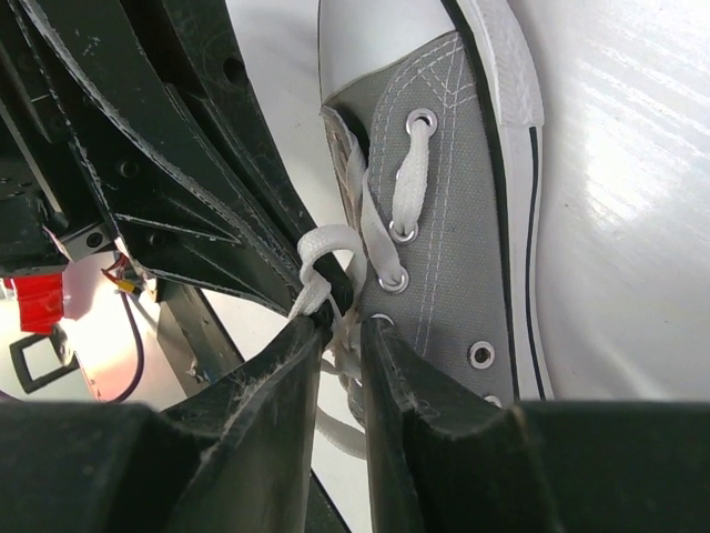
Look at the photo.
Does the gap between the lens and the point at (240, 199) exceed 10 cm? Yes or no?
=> Yes.
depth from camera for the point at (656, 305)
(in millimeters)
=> From the viewpoint of this photo, the point at (656, 305) is 151 mm away.
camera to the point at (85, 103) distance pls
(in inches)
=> The point at (85, 103) appears at a camera distance of 5.4 in.
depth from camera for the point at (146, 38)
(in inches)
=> The point at (146, 38) is at a depth of 5.3 in.
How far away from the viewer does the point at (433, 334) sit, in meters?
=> The z-distance from the camera to the point at (433, 334) is 0.155 m.
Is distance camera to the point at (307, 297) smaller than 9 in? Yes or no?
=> Yes.
